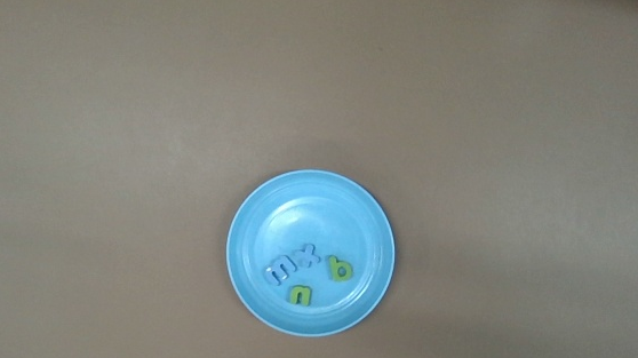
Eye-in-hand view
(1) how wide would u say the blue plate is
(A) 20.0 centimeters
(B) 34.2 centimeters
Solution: (A) 20.0 centimeters
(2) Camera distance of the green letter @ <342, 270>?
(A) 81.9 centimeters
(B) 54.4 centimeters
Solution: (B) 54.4 centimeters
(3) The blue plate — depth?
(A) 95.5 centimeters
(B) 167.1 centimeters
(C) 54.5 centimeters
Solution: (C) 54.5 centimeters
